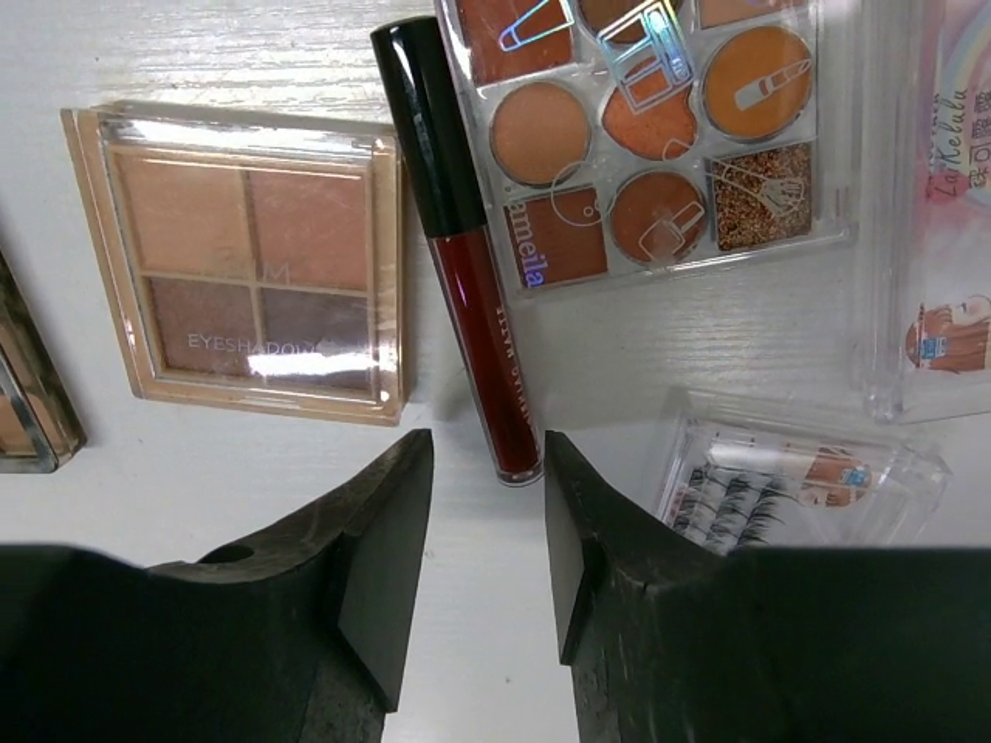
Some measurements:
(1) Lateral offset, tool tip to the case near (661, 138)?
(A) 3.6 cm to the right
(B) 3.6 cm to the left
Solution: (A) 3.6 cm to the right
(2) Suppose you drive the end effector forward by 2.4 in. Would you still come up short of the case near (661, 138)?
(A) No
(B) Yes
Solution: (A) No
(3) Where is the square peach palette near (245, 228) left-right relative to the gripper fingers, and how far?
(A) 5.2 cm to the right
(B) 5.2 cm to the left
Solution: (B) 5.2 cm to the left
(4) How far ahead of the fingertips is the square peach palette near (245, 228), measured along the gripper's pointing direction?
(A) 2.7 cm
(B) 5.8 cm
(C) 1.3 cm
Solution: (A) 2.7 cm
